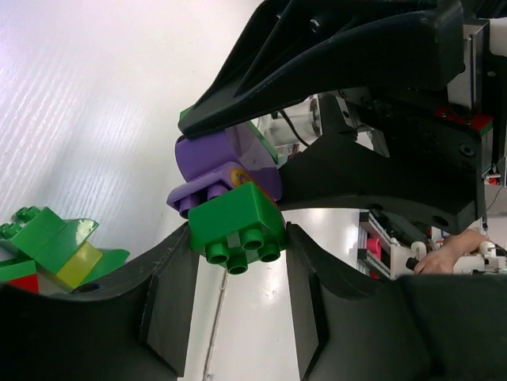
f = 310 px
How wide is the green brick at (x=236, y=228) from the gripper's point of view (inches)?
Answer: roughly 1.6 inches
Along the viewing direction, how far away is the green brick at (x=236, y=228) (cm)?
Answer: roughly 12.0 centimetres
